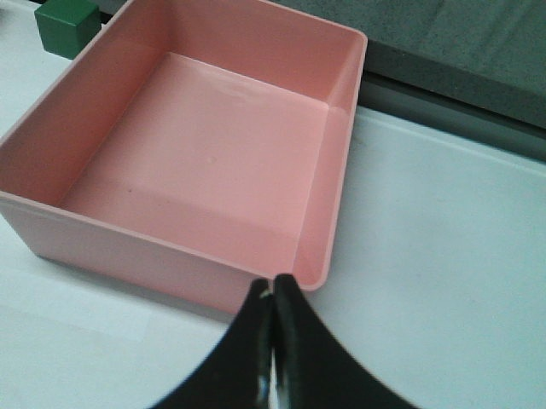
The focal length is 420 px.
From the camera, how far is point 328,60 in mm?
493

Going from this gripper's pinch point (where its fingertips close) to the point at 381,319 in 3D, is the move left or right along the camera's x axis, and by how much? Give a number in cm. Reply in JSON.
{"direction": "right", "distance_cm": 9.8}

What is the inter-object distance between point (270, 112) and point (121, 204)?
8.26 inches

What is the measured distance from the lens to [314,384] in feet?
0.217

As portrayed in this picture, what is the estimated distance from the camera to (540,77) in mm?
505

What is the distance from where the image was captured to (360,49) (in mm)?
456

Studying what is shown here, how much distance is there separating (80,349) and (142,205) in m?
0.132

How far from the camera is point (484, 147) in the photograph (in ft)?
1.831

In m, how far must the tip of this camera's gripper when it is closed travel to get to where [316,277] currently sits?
0.175

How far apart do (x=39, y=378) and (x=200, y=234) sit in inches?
6.34

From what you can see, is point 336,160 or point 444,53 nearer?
point 336,160

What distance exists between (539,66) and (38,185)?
0.571 m

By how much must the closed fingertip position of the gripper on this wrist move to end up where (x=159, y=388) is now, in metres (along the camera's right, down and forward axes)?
(-0.084, 0.109, 0.192)

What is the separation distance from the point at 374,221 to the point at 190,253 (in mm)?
241

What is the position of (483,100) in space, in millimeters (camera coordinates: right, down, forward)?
(253, -111, 503)

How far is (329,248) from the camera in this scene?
29.3 centimetres

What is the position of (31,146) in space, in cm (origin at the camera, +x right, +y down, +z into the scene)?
(-17.7, -3.5, 31.3)

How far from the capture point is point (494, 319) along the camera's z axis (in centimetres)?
40.7

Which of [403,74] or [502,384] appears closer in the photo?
[502,384]

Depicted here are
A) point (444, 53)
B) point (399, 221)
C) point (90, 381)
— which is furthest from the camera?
point (444, 53)

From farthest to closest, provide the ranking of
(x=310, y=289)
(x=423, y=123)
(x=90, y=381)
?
(x=423, y=123)
(x=90, y=381)
(x=310, y=289)

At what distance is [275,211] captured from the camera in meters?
0.421

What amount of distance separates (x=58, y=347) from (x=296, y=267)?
0.638 ft

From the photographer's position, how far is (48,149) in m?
0.336

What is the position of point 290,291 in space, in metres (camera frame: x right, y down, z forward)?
(0.005, 0.024, 0.102)

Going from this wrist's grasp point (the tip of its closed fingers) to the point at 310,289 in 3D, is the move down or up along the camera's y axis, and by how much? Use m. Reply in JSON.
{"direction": "down", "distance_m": 0.029}

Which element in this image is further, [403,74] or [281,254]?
[403,74]
